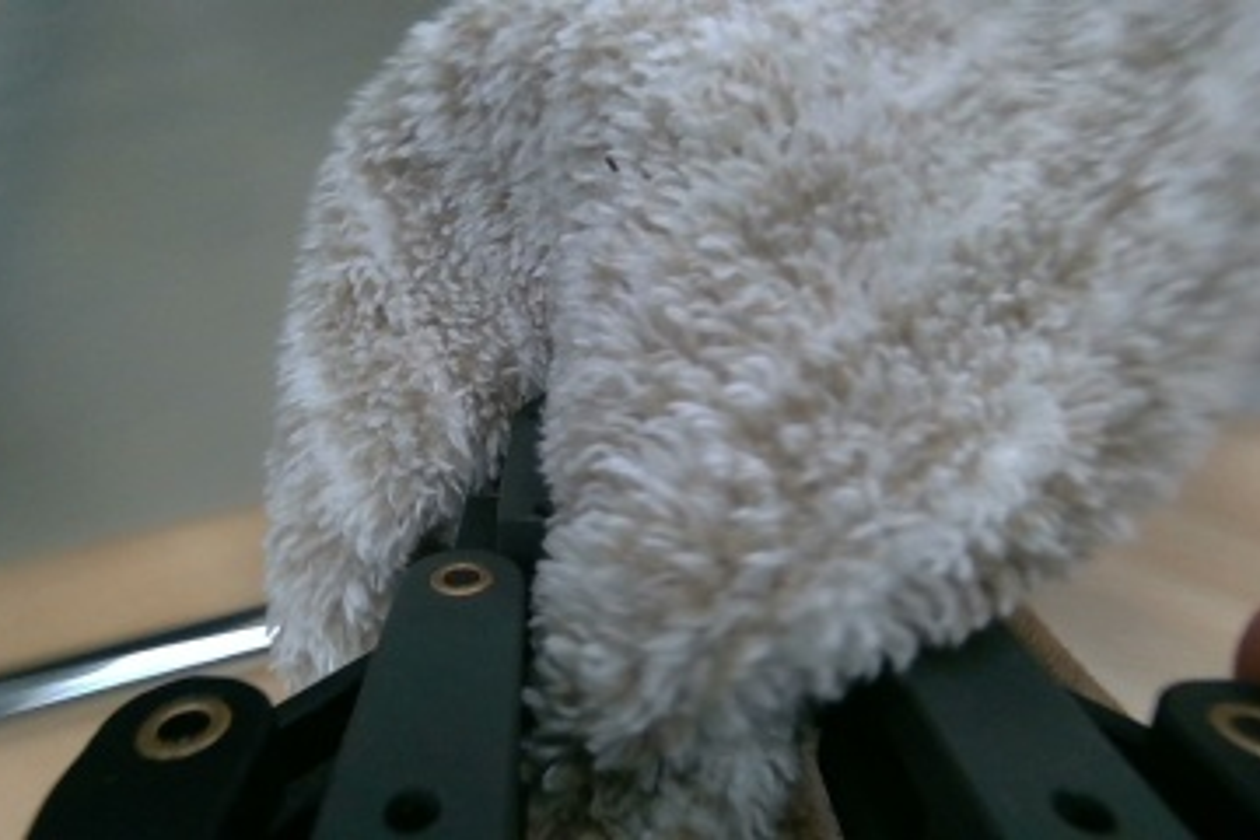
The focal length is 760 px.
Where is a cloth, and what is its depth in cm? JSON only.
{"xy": [785, 351], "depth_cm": 7.3}
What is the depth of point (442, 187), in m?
0.10
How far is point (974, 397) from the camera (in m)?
0.07
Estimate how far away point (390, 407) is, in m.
0.09
